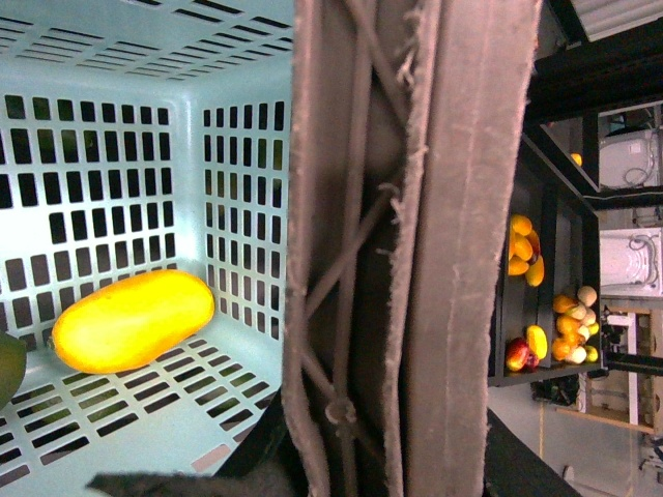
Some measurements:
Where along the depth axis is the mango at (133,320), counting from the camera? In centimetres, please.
around 28.4 centimetres
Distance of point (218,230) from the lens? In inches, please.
around 12.9 inches
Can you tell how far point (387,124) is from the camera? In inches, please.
around 2.8 inches
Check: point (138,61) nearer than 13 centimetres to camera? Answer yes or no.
no
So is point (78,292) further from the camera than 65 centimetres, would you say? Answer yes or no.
no
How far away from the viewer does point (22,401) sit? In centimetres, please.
around 26.1 centimetres
